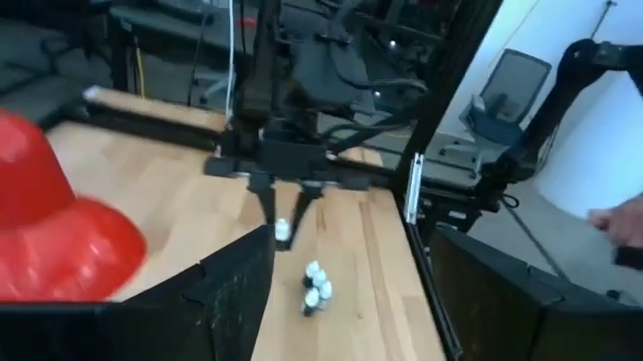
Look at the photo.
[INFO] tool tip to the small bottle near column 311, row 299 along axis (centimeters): 26.3
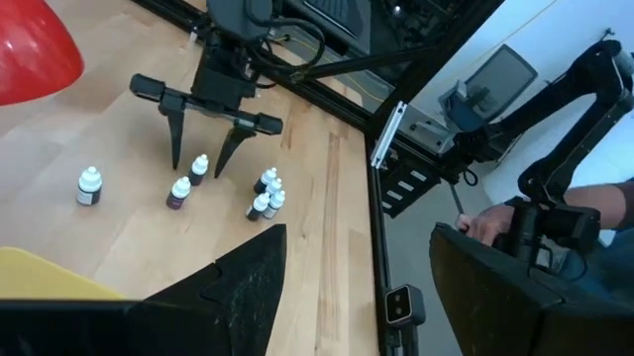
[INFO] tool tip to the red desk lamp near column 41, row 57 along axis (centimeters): 10.5
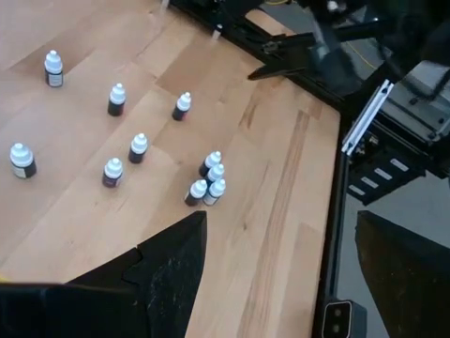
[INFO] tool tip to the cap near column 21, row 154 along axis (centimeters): 17.6
